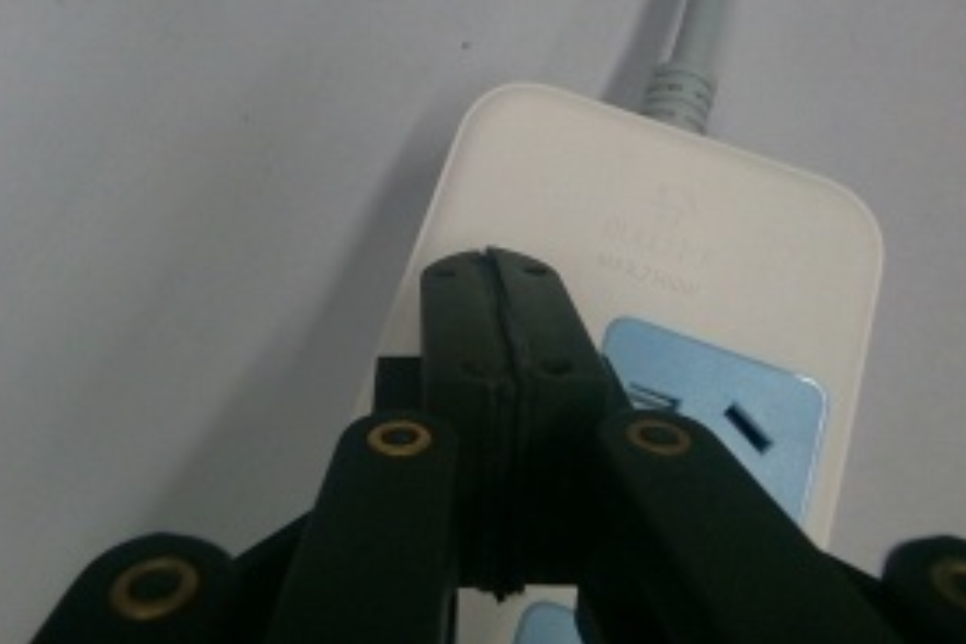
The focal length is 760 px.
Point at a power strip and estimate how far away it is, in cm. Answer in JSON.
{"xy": [705, 239], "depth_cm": 11.8}
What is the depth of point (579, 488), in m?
0.073
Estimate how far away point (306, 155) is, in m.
0.151
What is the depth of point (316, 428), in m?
0.138
